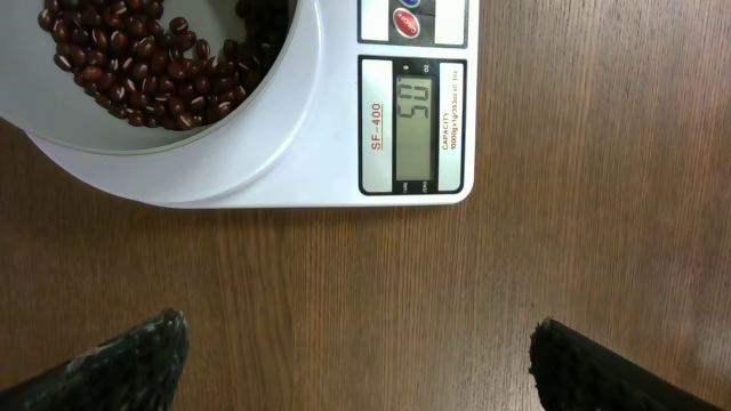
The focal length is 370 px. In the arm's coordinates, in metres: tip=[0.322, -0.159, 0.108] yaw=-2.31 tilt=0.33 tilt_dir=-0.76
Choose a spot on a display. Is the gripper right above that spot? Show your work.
Display: pixel (415, 96)
Spot straight below the gripper: (363, 240)
Error right in the image ≈ 0.025 m
Error up in the image ≈ 0.078 m
Image right, in the arm's axes = (cos(yaw), sin(yaw)) = (cos(-2.31), sin(-2.31)) = (-0.674, -0.739)
Image up, in the arm's axes = (-sin(yaw), cos(yaw)) = (0.739, -0.674)
Move = error right × image right + error up × image up = 0.025 × (-0.674, -0.739) + 0.078 × (0.739, -0.674) = (0.041, -0.071) m
Target = tip + move = (0.322, -0.159) + (0.041, -0.071) = (0.363, -0.230) m
Distance to move = √(0.041² + (-0.071)²) = 0.082 m
Lined up (within 0.02 m)? 0.082 ≥ 0.02, so no
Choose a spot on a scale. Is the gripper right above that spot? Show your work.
Scale: pixel (348, 135)
Spot straight below the gripper: (363, 240)
Error right in the image ≈ -0.008 m
Error up in the image ≈ 0.058 m
Image right, in the arm's axes = (cos(yaw), sin(yaw)) = (cos(-2.31), sin(-2.31)) = (-0.674, -0.739)
Image up, in the arm's axes = (-sin(yaw), cos(yaw)) = (0.739, -0.674)
Move = error right × image right + error up × image up = -0.008 × (-0.674, -0.739) + 0.058 × (0.739, -0.674) = (0.048, -0.033) m
Target = tip + move = (0.322, -0.159) + (0.048, -0.033) = (0.370, -0.192) m
Distance to move = √(0.048² + (-0.033)²) = 0.058 m
Lined up (within 0.02 m)? 0.058 ≥ 0.02, so no
